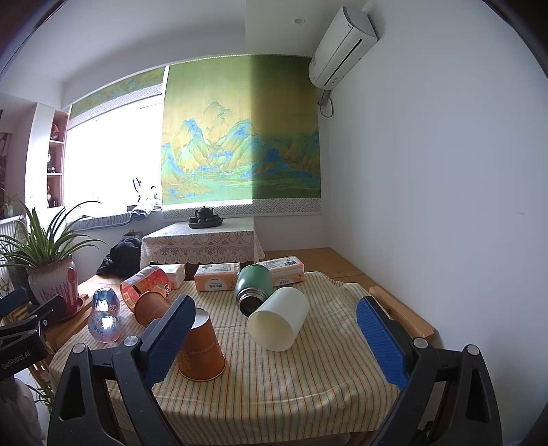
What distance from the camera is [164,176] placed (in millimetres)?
1718

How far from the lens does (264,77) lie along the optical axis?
5.163 feet

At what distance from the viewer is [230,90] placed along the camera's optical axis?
5.186 feet

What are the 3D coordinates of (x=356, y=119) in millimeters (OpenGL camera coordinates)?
(571, 829, -1243)

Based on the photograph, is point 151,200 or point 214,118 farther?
point 151,200

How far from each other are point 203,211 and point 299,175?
3.021 feet

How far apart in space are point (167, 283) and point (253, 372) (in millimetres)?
283

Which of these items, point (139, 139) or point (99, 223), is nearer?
point (99, 223)

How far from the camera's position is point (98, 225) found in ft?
5.59

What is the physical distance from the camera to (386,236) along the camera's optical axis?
1086 millimetres

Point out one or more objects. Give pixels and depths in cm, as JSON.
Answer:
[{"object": "striped tablecloth", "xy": [274, 387], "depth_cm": 21.9}, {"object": "green flask", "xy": [252, 286], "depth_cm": 37.4}, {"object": "orange paper cup", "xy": [201, 347], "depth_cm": 22.3}, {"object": "white cup", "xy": [279, 317], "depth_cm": 27.5}]

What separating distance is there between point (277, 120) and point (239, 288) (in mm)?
1759

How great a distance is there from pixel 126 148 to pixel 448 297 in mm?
3432

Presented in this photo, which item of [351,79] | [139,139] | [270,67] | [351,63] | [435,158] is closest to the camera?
[435,158]

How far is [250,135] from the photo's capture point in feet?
5.63

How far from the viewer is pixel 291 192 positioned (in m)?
1.88

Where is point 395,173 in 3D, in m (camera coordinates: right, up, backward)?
(0.628, 0.336, -0.936)

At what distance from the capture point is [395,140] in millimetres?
884
